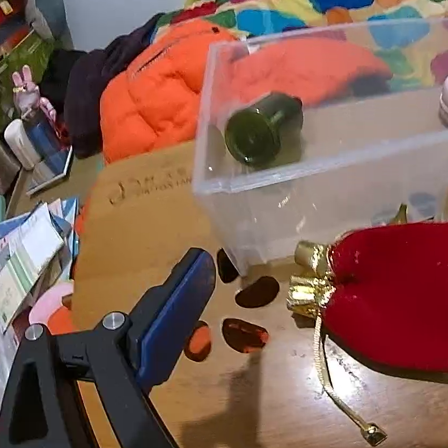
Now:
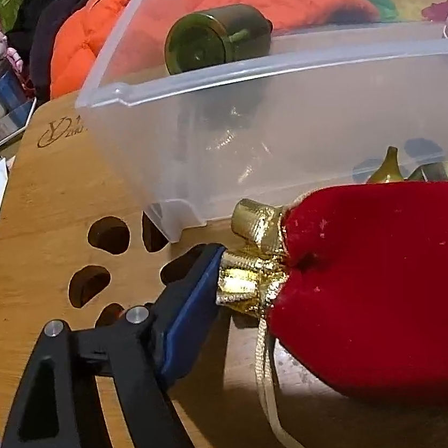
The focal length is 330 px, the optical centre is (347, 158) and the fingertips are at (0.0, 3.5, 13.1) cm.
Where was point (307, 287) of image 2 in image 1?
[348, 295]
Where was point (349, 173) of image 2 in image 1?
[370, 220]
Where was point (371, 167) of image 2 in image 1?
[387, 216]
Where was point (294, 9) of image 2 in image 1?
[317, 84]
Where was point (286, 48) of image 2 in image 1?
[316, 129]
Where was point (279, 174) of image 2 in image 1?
[323, 223]
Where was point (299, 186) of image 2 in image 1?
[336, 230]
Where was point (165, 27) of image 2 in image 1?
[223, 117]
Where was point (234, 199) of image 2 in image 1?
[290, 242]
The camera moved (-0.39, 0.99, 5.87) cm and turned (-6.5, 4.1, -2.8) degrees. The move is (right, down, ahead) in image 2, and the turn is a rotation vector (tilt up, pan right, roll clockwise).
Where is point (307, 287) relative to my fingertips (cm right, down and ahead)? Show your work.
Same point in image 1: (348, 295)
Lens distortion: too large to triangulate
Depth ≈ 9.3 cm
Right of the camera ≈ -1.2 cm
Down from the camera ≈ 3.9 cm
Offset = (right, down, depth) - fingertips = (-1.2, 3.9, 9.3) - (0.0, 3.5, 13.1) = (-1.2, 0.4, -3.8) cm
Would the fingertips close on that exact spot? maybe
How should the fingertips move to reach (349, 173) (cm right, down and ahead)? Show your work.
Same point in image 1: (370, 220)
Lens distortion: too large to triangulate
Depth ≈ 13.3 cm
Right of the camera = (x - centre x) * depth / focal length = (349 - 347) * 13.3 / 330 = 0.1 cm
Down from the camera = (y - centre y) * depth / focal length = (173 - 158) * 13.3 / 330 = 0.6 cm
Offset = (right, down, depth) - fingertips = (0.1, 0.6, 13.3) - (0.0, 3.5, 13.1) = (0.1, -2.9, 0.2) cm
Would the fingertips close on that exact spot? no
